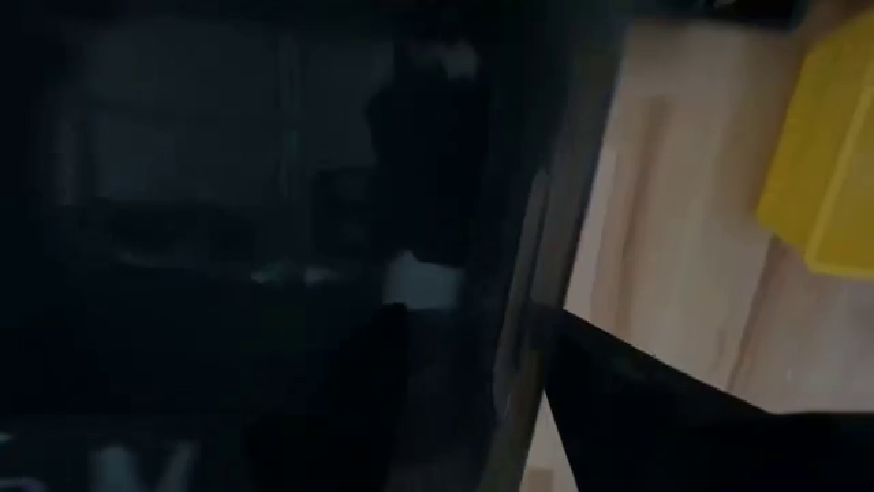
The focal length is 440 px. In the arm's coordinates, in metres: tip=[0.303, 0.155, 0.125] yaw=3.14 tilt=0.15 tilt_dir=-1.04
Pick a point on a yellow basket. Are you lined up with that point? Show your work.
Yellow basket: pixel (817, 196)
Going straight down, the gripper lands at: (479, 229)
Error right in the picture: about 0.143 m
Error up in the picture: about 0.023 m
Picture right, in the arm's axes = (cos(yaw), sin(yaw)) = (cos(3.14), sin(3.14)) = (-1.000, 0.002)
Picture up, in the arm's axes = (-sin(yaw), cos(yaw)) = (-0.002, -1.000)
Move = error right * picture right + error up * picture up = 0.143 * (-1.000, 0.002) + 0.023 * (-0.002, -1.000) = (-0.143, -0.023) m
Target = tip + move = (0.303, 0.155) + (-0.143, -0.023) = (0.160, 0.132) m
Distance to move = sqrt((-0.143)^2 + (-0.023)^2) = 0.145 m
Lined up (within 0.02 m)? 0.145 >= 0.02, so no
